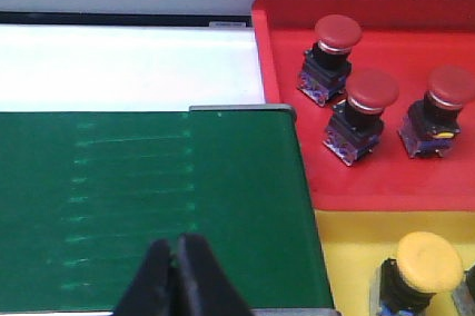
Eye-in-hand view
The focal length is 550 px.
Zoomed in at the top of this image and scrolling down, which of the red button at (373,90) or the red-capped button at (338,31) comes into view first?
the red-capped button

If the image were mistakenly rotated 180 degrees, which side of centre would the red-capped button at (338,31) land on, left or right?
left

